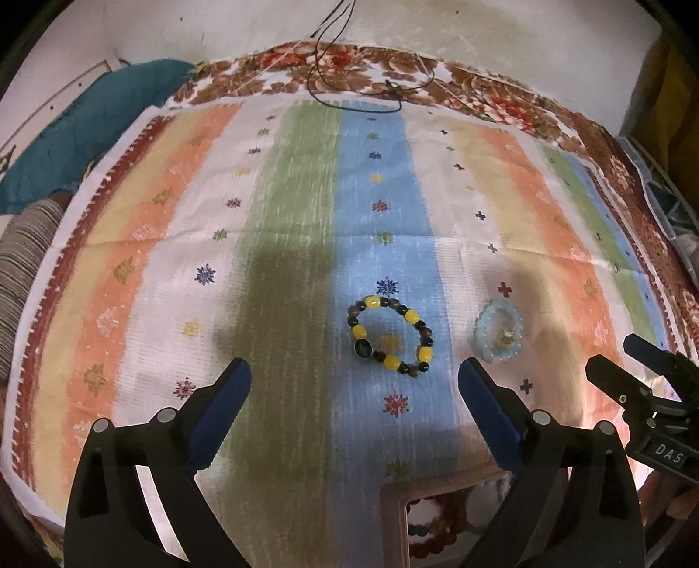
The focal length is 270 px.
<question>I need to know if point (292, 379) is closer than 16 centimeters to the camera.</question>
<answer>No</answer>
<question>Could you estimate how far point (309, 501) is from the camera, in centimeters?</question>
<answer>It's about 15.8 centimeters away.</answer>
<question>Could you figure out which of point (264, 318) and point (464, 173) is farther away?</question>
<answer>Probably point (464, 173).</answer>
